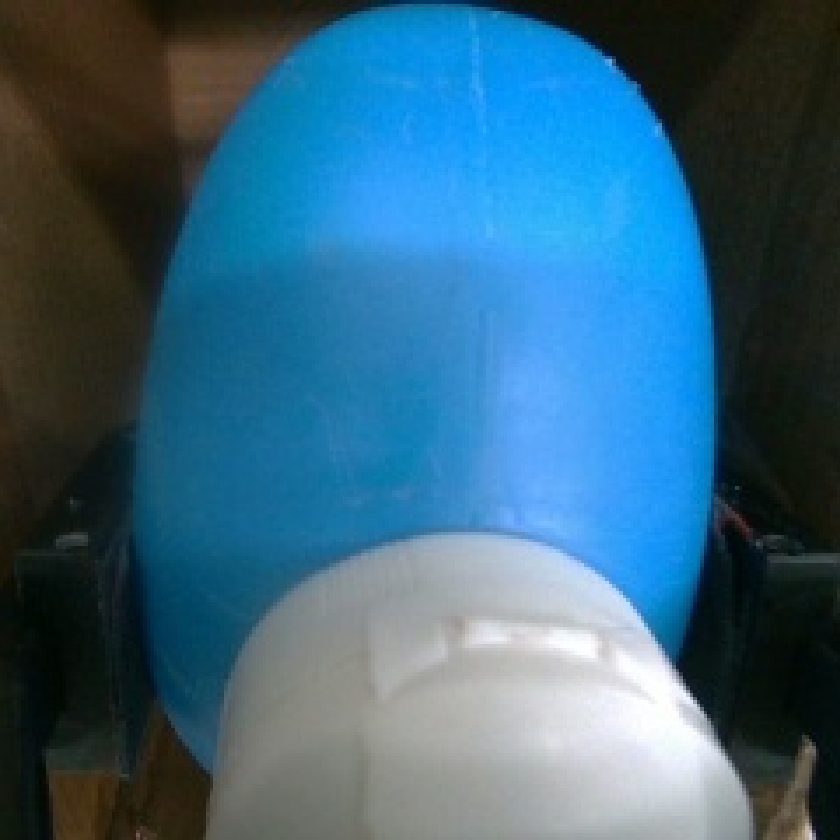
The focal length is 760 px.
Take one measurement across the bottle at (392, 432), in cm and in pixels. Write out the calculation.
Physical size ~ 5.3 cm
Opposite edges: (143, 450), (712, 410)
Apparent size = sqrt((712 - 143)**2 + (450 - 410)**2) = 570 px
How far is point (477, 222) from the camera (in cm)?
6.2
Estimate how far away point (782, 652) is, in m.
0.07
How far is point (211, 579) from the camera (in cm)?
7.0
